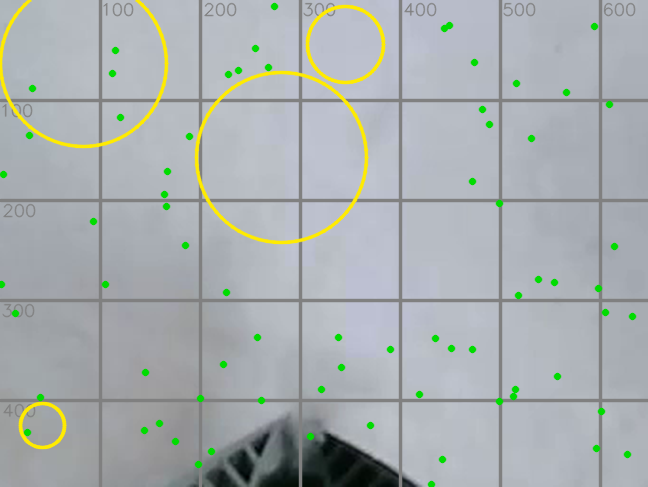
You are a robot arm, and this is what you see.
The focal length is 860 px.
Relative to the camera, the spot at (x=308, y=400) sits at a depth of 0.144 m.
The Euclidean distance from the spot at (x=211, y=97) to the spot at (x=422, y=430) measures 0.066 m.
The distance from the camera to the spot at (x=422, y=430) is 0.143 m.
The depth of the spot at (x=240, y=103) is 0.147 m.
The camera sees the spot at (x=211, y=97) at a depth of 0.147 m.
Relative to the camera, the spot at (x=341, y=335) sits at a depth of 0.144 m.
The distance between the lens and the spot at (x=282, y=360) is 0.145 m.
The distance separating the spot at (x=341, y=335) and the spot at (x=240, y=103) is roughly 0.043 m.
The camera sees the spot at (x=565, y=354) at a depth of 0.142 m.
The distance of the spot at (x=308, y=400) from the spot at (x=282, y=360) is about 0.008 m.
